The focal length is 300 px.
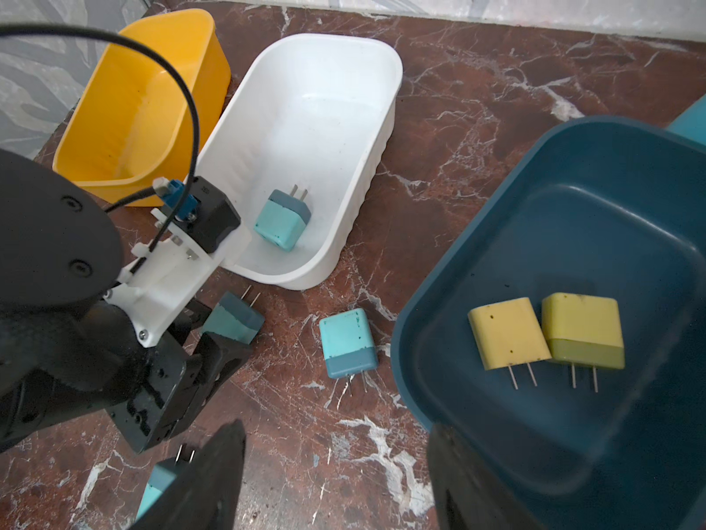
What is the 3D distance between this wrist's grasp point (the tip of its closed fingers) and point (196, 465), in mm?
41

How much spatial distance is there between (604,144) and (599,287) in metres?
0.102

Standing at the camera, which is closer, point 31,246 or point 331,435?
point 31,246

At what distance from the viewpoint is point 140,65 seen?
0.410 meters

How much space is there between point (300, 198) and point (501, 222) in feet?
0.650

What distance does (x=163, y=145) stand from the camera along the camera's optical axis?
0.385m

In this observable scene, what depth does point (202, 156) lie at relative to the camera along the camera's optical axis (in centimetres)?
27.9

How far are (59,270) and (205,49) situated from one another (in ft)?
1.147

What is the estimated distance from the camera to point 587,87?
31.5 centimetres

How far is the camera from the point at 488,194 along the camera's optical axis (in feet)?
0.965

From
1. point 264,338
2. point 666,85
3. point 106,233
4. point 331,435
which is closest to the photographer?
point 106,233

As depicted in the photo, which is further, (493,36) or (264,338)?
(493,36)

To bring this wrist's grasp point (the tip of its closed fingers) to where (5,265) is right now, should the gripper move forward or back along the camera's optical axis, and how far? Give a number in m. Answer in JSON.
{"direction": "back", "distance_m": 0.018}

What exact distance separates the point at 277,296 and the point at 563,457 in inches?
9.94

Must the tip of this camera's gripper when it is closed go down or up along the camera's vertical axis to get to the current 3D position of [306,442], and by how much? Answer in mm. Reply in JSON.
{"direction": "down", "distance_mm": 87}

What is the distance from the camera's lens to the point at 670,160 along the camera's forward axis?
0.729 feet

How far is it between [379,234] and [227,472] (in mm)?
241

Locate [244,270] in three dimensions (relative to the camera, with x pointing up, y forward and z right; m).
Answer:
(-0.004, 0.232, -0.087)

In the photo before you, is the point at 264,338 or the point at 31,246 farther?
the point at 264,338

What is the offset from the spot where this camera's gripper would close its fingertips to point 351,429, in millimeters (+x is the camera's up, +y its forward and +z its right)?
(-75, 150, 3)

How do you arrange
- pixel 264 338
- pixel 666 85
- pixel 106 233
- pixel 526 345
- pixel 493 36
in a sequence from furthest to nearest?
pixel 493 36 → pixel 666 85 → pixel 264 338 → pixel 526 345 → pixel 106 233

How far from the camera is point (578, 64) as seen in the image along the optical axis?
32.5 cm

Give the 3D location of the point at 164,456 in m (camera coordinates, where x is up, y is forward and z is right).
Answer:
(-0.162, 0.257, -0.171)

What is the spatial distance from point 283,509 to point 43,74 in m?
0.696

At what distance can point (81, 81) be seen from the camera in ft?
1.662

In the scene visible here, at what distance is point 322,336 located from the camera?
0.247 m

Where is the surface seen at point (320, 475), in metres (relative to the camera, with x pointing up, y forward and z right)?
(-0.157, 0.236, -0.027)
